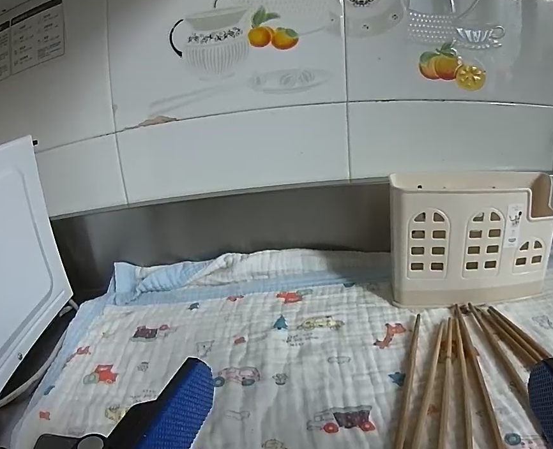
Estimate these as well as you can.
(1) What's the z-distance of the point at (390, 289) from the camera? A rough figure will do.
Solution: 47cm
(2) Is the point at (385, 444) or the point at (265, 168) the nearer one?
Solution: the point at (385, 444)
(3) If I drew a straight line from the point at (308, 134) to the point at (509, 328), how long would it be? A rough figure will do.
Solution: 35cm
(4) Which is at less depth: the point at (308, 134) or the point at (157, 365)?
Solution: the point at (157, 365)
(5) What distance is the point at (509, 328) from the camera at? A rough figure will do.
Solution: 34cm
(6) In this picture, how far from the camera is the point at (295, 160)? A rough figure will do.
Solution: 53cm
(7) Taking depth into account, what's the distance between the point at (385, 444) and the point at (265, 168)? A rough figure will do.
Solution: 39cm
